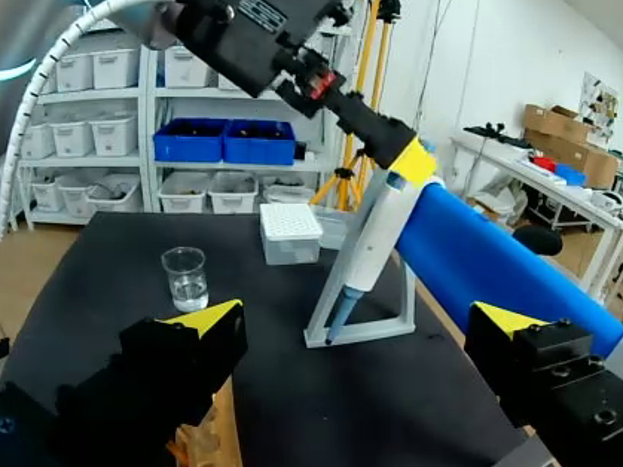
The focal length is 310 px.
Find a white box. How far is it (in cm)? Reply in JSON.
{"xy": [290, 231], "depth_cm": 55.9}
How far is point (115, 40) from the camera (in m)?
1.491
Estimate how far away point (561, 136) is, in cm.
277.5
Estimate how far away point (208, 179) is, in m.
1.965
